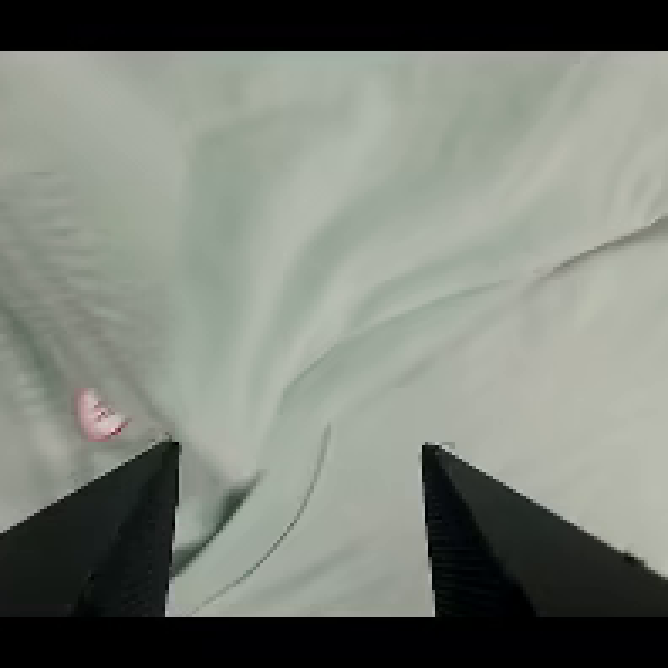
Taking depth into account, what's the distance between the surface at [153, 79] and the surface at [224, 200]? Give it in millimeters. Digits only.
=> 36
Taking depth into account, what's the distance between the surface at [237, 136] and the surface at [389, 490]? Give it in millimeters. Digits only.
=> 139
Taking depth into account, what's the distance between the surface at [615, 416] and the surface at [183, 389]? Give it in millimeters. Digits only.
=> 182
Tell me whether the surface at [183, 389] is closer to the camera than the surface at [389, 490]. Write 1 for yes and 0 for no.
=> 1
Which is the closer of the two, the surface at [457, 285] or the surface at [153, 79]?
=> surface at [153, 79]
please estimate depth for the surface at [224, 200]
Give it in millimeters. Digits only.
=> 212
Which of the surface at [237, 136] and the surface at [615, 416] is the camera farther from?
=> surface at [615, 416]
